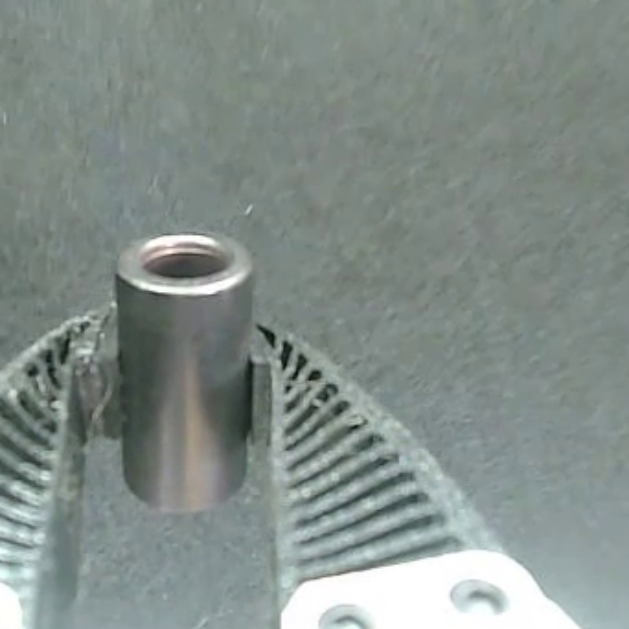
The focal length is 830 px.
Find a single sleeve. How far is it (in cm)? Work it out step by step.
Pixel: (184, 416)
Endpoints: (174, 512), (184, 234)
Size in pixels = sqrt((184 - 174)^2 + (512 - 234)^2) = 278 px
True size: about 4.0 cm
Distance = focal length * true size / size in pixels = 830 * 4.0 / 278 = 11.9 cm
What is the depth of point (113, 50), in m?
0.204
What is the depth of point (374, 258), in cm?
20.5
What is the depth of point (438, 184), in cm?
21.4
